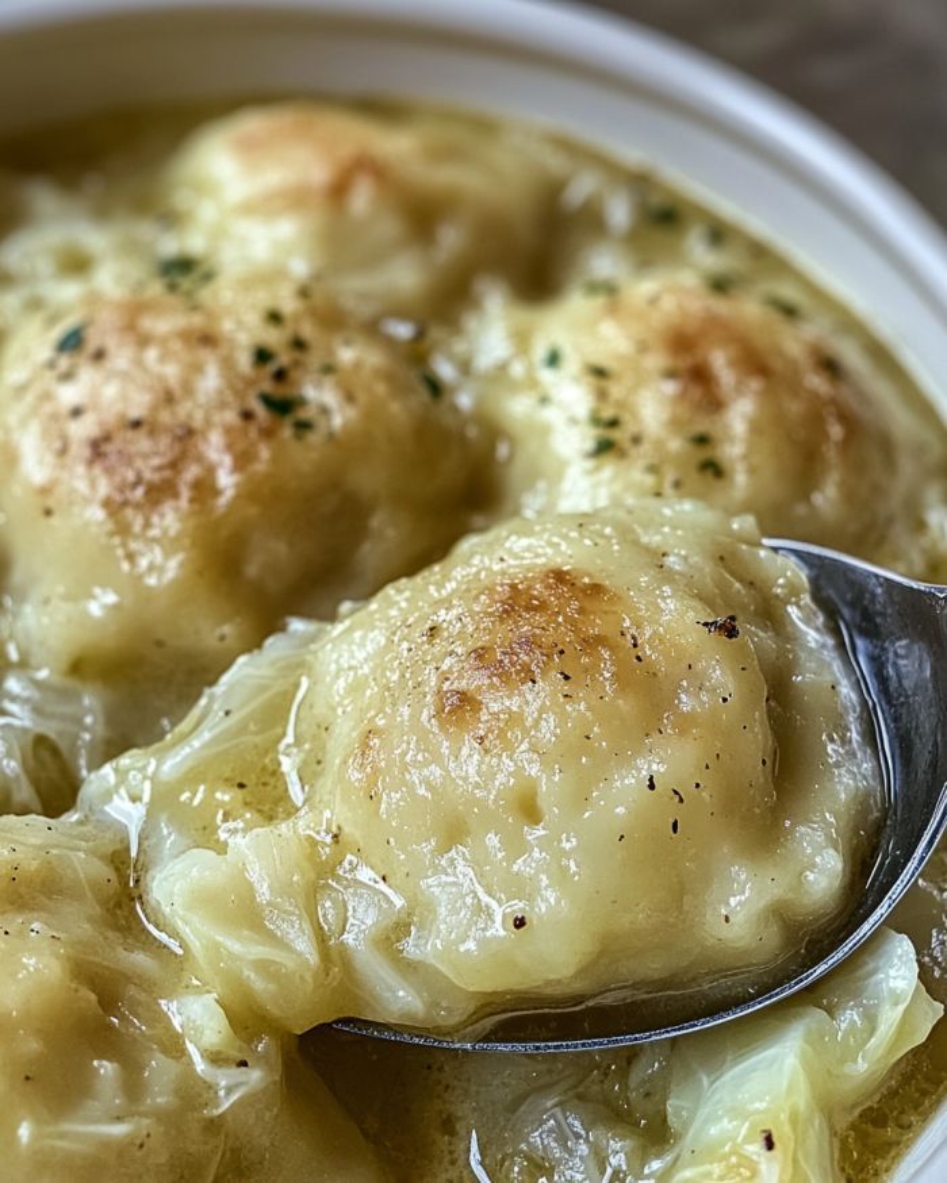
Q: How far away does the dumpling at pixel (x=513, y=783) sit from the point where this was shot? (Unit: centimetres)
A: about 17.9 centimetres
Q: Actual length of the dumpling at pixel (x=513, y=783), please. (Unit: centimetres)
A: about 6.2 centimetres
